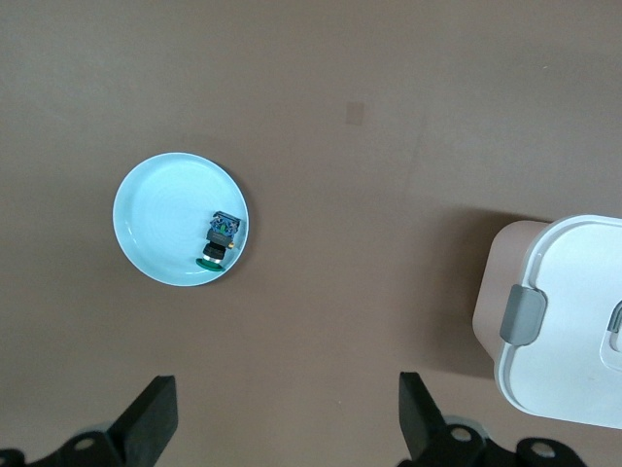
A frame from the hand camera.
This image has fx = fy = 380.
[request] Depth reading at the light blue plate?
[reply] 0.518 m
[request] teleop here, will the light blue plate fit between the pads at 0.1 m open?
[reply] no
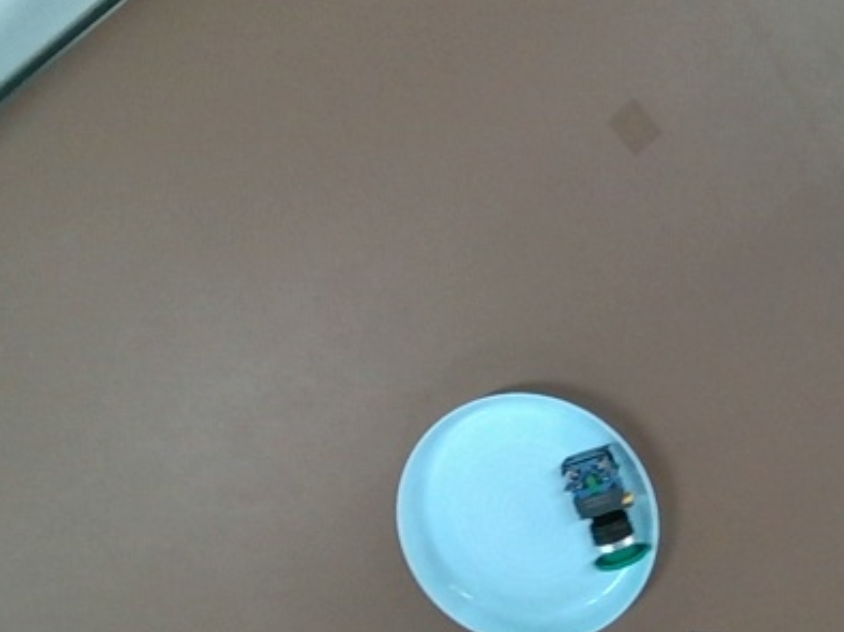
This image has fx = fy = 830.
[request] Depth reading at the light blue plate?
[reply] 0.596 m
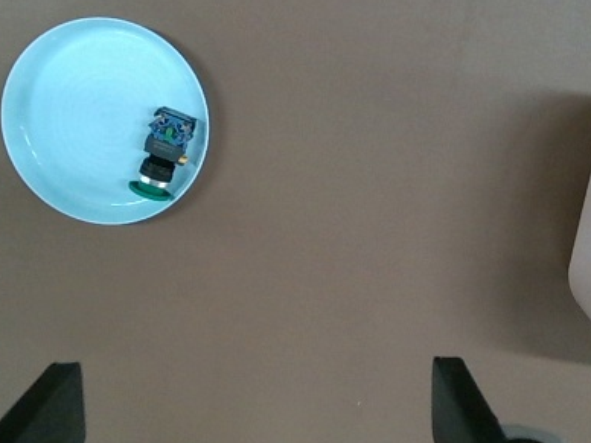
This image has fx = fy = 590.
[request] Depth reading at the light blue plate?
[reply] 0.525 m
